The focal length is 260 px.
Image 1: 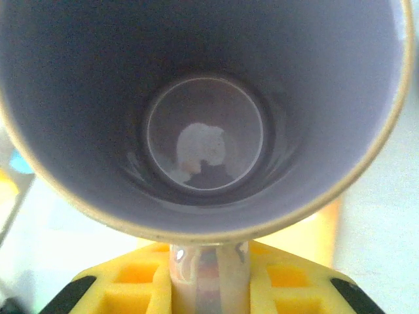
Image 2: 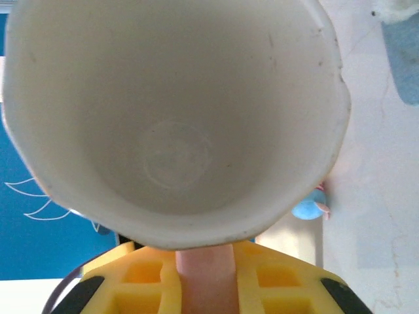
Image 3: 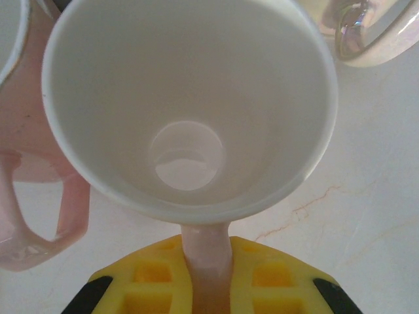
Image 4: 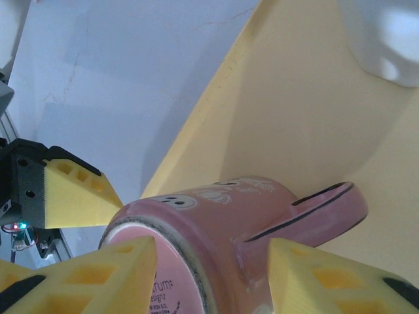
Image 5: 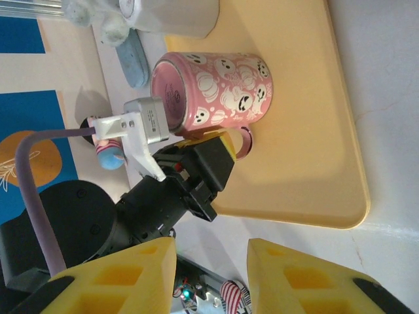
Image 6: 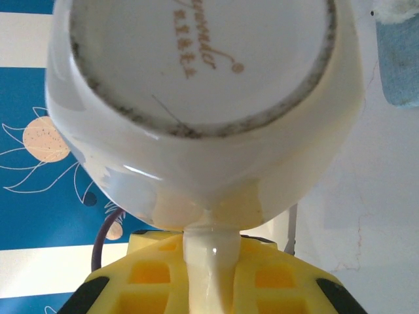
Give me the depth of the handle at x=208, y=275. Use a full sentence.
The z-distance from the camera to the handle at x=208, y=275 is 6.5 centimeters.
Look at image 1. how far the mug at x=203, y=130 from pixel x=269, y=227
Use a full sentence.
The real-world distance between the mug at x=203, y=130 and pixel x=269, y=227 is approximately 9.9 centimeters.
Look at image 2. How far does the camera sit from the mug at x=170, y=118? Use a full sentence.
Along the camera's viewing axis, the mug at x=170, y=118 is 12.9 centimeters out.
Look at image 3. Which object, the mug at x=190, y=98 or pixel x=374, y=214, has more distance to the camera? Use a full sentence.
Of the mug at x=190, y=98 and pixel x=374, y=214, the one with the larger depth is pixel x=374, y=214.
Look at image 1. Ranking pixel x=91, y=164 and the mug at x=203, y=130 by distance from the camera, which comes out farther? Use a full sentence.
Comparing how far pixel x=91, y=164 and the mug at x=203, y=130 are from the camera, the farther is the mug at x=203, y=130.
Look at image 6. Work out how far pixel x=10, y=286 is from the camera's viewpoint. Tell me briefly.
Measured from the camera, pixel x=10, y=286 is 61.4 centimeters away.
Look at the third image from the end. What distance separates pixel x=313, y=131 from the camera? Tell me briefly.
Measured from the camera, pixel x=313, y=131 is 17.9 centimeters away.
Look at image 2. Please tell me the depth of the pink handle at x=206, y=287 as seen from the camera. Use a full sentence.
Measured from the camera, the pink handle at x=206, y=287 is 6.5 centimeters away.
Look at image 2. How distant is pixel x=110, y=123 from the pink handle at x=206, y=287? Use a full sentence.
Measured in 3D, the distance from the pink handle at x=206, y=287 to pixel x=110, y=123 is 6.9 centimeters.
